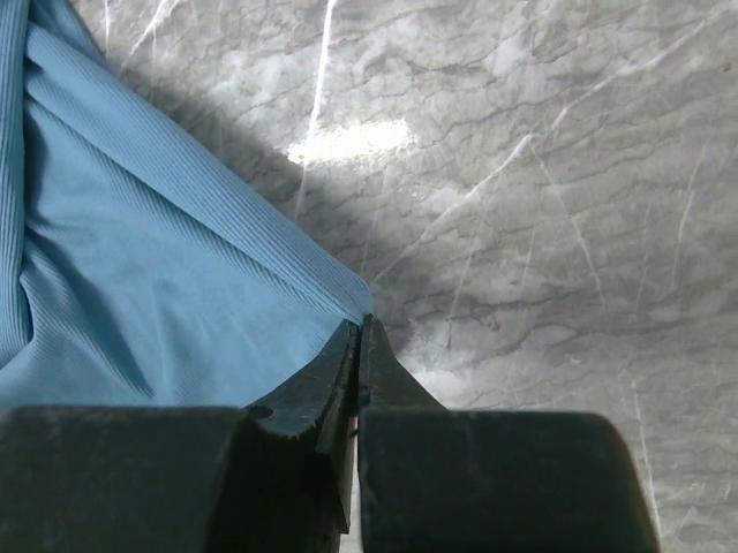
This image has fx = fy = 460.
What's the z-distance of the spot at x=144, y=310 from the camera?
about 23.7 cm

How far is the spot at x=216, y=210 from me, looking through this camera?
about 18.1 cm

Report the depth value at the spot at x=680, y=346.
about 16.5 cm

Which is more close to camera, the spot at x=241, y=366 or the spot at x=517, y=521?
the spot at x=517, y=521

What's the depth to the spot at x=83, y=252?
about 23.9 cm

How far does the spot at x=379, y=50 lie from the point of view of this shot?
about 17.1 cm

Determine the distance from the spot at x=83, y=252 to the spot at x=216, y=210.
about 11.0 cm

How far apart, point to point, are the spot at x=144, y=310 and the spot at x=517, y=521?
about 24.6 cm

